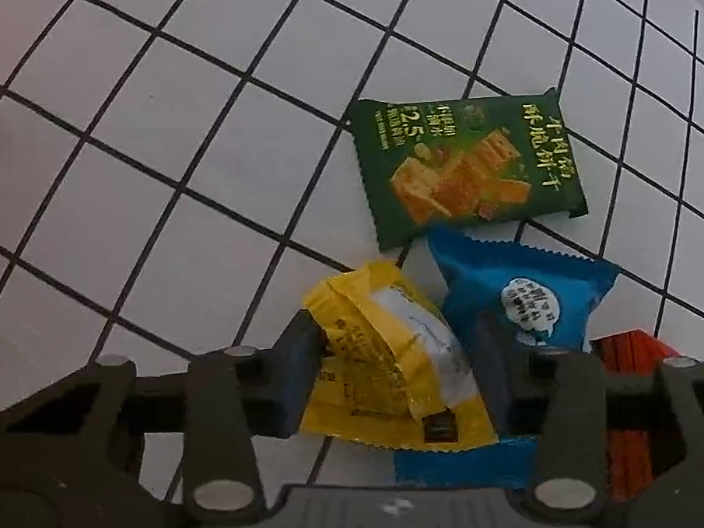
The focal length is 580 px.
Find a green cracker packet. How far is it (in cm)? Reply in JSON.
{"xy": [468, 169], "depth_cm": 19.9}
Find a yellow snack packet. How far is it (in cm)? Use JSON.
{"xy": [390, 355], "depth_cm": 13.8}
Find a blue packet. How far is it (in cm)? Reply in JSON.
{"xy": [527, 297], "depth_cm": 16.5}
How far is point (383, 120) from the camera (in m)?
0.20
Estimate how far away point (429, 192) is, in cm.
19.3
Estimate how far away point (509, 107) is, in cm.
21.3
